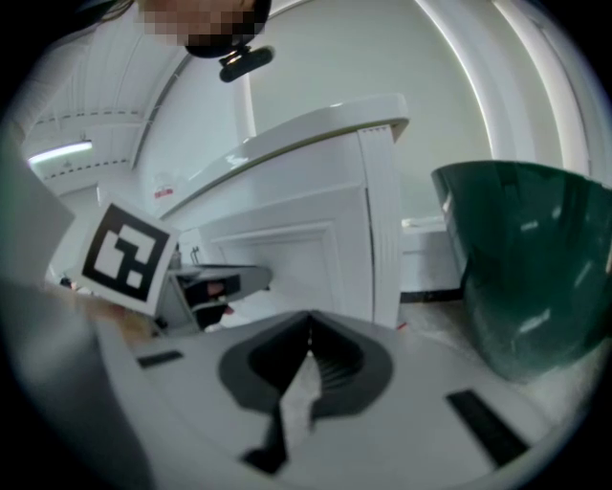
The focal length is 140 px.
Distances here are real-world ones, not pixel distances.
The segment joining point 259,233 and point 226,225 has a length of 6.6 cm.
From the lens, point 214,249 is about 23.4 cm away.
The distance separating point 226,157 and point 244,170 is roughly 5.6 cm.
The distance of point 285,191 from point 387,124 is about 20.8 cm.
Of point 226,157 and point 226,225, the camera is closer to point 226,225.
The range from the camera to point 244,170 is 28.1 cm.
